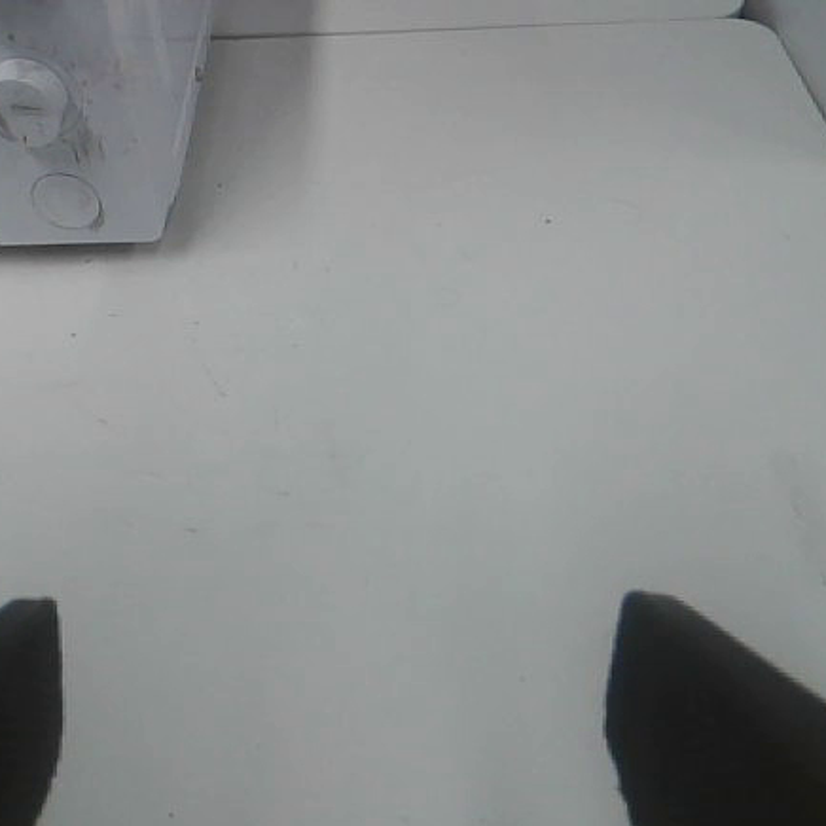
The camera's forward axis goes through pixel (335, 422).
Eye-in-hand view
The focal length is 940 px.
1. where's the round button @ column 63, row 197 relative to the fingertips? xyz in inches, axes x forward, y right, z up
(15.1, -5.7, 5.8)
